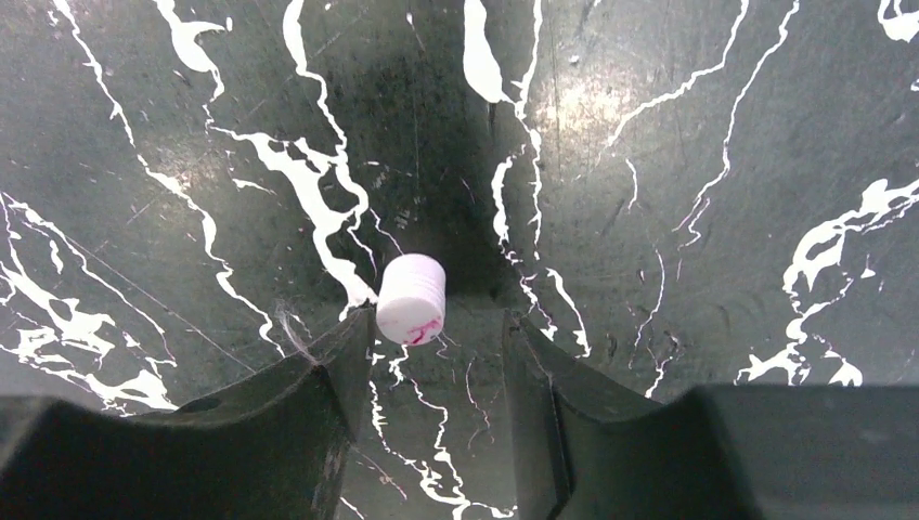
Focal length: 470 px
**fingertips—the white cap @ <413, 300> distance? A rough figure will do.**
2 centimetres

